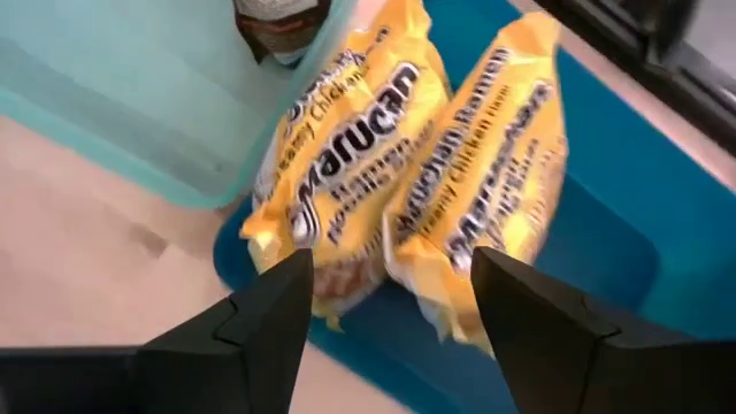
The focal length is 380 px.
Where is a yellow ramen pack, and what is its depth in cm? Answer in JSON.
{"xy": [357, 124], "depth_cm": 13.2}
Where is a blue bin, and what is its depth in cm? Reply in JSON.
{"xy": [639, 246], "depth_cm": 26.5}
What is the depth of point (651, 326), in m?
0.066
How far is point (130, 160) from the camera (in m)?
0.207
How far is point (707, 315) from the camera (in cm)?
23.9
